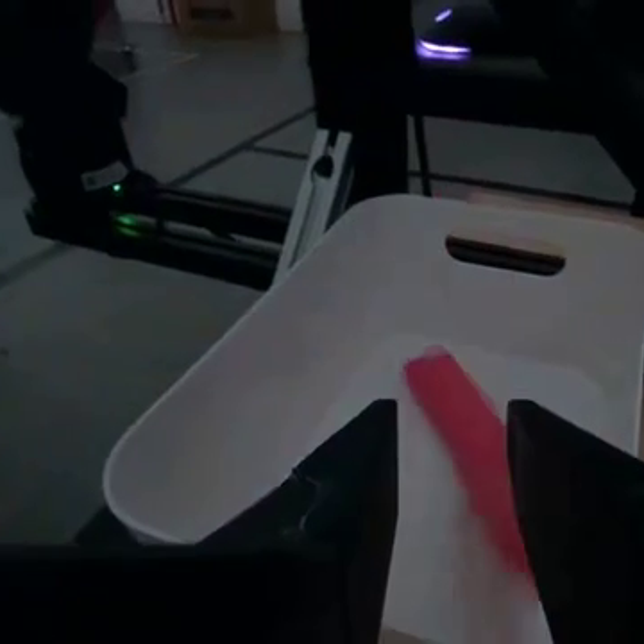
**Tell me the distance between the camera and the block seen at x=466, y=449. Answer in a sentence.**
That's 9.4 inches.

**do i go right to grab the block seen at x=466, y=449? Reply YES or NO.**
YES

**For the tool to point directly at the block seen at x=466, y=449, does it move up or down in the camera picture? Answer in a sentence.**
Move the hand down.

